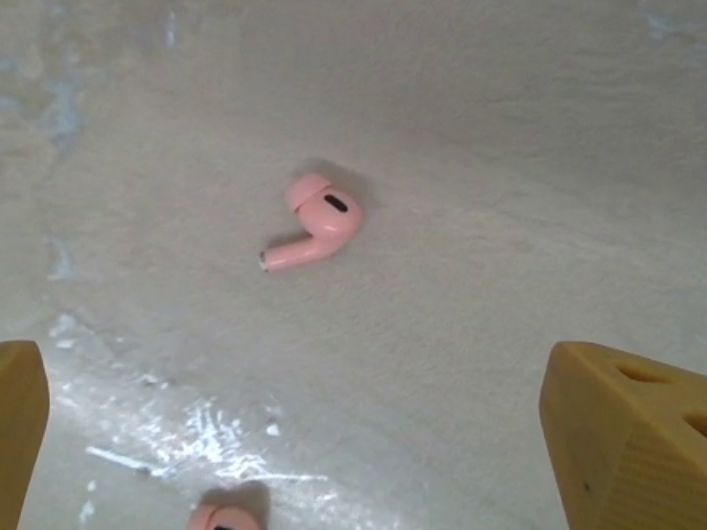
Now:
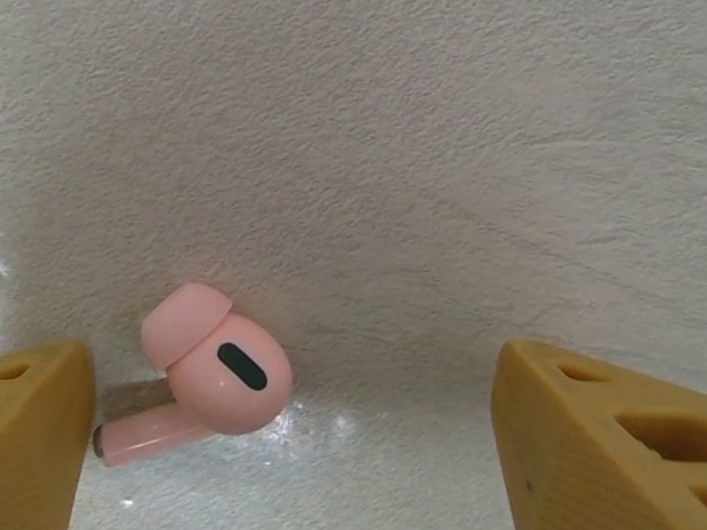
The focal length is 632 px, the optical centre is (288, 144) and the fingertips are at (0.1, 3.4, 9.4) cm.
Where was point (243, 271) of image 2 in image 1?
[338, 166]
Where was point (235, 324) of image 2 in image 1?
[332, 189]
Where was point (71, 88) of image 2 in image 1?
[255, 79]
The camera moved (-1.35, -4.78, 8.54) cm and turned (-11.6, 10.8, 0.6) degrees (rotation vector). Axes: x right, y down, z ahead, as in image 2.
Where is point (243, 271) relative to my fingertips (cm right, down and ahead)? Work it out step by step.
In image 1: (338, 166)
Lens distortion: small
Corrected for the turn = (338, 166) rotated by (11.6, -10.8, -0.6) degrees = (217, 37)
Shift in y = 37 − 271 = -234 px
Pixels from centre = 37 − 144 = -107 px
Depth = (focal length × move down − pixels from centre × move ahead) / shift = (632 × (-4.78) − (-107) × 8.54) / (-234) = (-3020.96 − (-913.78)) / (-234) = -2107.18 / (-234) = 9.0 cm
Right of the camera = (x − centre x) × depth / focal length = (243 − 288) × 9.0 / 632 = -0.6 cm
Down from the camera = (y − centre y) × depth / focal length = (271 − 144) × 9.0 / 632 = 1.8 cm
From the fingertips = (right, down, depth) − fingertips = (-0.6, 1.8, 9.0) − (0.1, 3.4, 9.4) = (-0.7, -1.6, -0.4) cm
Between the fingers? maybe
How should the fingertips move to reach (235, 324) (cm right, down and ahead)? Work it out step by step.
In image 1: (332, 189)
Lens distortion: small
Corrected for the turn = (332, 189) rotated by (11.6, -10.8, -0.6) degrees = (212, 60)
Shift in y = 60 − 324 = -264 px
Pixels from centre = 60 − 144 = -84 px
Depth = (focal length × move down − pixels from centre × move ahead) / shift = (632 × (-4.78) − (-84) × 8.54) / (-264) = (-3020.96 − (-717.36)) / (-264) = -2303.6 / (-264) = 8.7 cm
Right of the camera = (x − centre x) × depth / focal length = (235 − 288) × 8.7 / 632 = -0.7 cm
Down from the camera = (y − centre y) × depth / focal length = (324 − 144) × 8.7 / 632 = 2.5 cm
From the fingertips = (right, down, depth) − fingertips = (-0.7, 2.5, 8.7) − (0.1, 3.4, 9.4) = (-0.8, -0.9, -0.7) cm
Between the fingers? maybe
